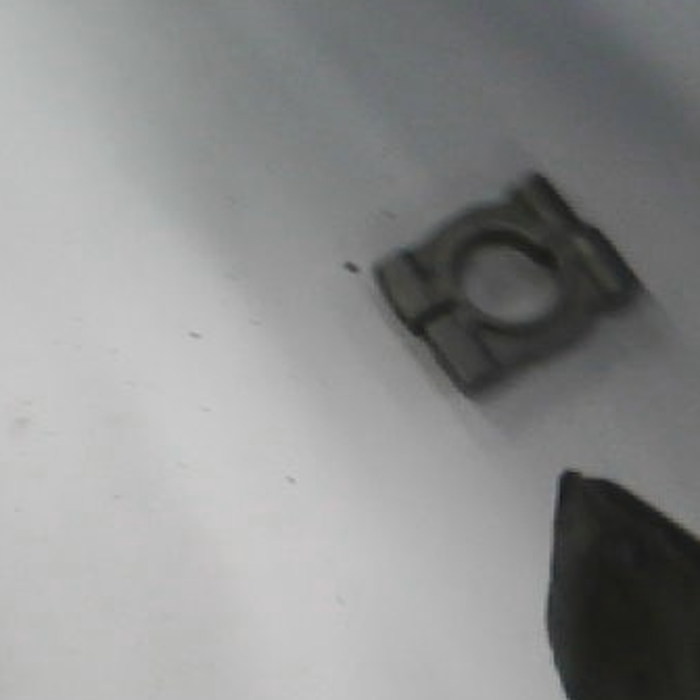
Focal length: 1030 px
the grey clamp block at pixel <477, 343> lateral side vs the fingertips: right
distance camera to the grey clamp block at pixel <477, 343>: 10.3 inches
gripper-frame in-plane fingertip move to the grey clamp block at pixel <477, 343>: right: 2.5 inches / down: 1.4 inches
